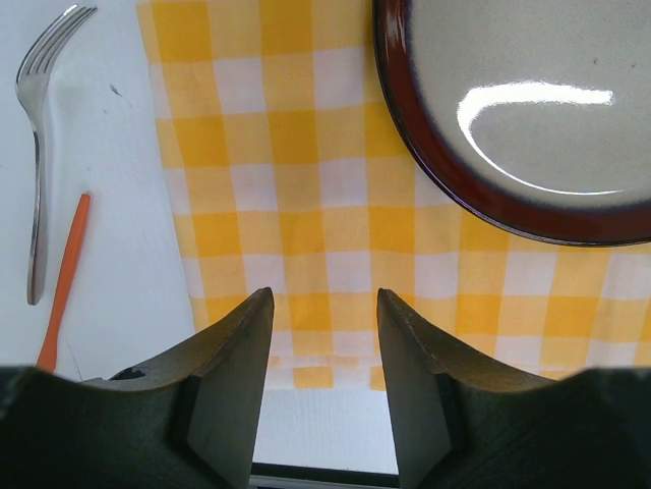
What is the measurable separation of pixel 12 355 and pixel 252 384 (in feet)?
0.966

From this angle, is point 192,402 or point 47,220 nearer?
point 192,402

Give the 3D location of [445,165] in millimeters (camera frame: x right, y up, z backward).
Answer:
(54, 39, -183)

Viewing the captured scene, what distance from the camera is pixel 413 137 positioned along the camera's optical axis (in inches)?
7.02

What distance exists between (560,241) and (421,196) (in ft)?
0.223

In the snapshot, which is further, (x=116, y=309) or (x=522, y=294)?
(x=116, y=309)

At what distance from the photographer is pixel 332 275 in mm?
226

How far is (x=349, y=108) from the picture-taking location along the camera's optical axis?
18.8 centimetres

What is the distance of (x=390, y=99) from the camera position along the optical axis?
173 mm

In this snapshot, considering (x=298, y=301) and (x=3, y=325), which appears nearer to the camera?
(x=298, y=301)

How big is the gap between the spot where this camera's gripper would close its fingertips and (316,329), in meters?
0.098

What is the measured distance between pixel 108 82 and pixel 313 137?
0.381 ft

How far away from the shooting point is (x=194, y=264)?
231mm

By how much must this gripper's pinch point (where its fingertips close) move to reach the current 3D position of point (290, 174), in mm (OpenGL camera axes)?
(-18, 56, -55)

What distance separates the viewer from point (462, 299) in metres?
0.220

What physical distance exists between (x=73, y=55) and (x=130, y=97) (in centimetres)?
3.5

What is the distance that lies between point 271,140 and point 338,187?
41mm

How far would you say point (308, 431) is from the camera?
0.285 meters

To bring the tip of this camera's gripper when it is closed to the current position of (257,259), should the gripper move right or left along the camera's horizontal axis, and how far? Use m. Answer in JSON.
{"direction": "left", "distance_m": 0.038}

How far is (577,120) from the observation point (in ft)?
0.574

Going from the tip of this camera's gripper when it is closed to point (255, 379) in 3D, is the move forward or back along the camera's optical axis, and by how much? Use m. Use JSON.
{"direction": "back", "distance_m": 0.032}

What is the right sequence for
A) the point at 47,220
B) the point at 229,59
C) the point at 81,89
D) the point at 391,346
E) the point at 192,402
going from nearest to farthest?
the point at 192,402
the point at 391,346
the point at 229,59
the point at 81,89
the point at 47,220

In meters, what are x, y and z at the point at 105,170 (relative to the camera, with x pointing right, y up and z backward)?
(-0.130, 0.047, -0.231)

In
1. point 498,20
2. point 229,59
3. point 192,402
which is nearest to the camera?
point 192,402

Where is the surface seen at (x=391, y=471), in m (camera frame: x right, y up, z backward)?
(0.045, -0.159, -0.287)

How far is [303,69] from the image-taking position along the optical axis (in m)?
0.184

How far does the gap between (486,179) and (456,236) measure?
33 millimetres
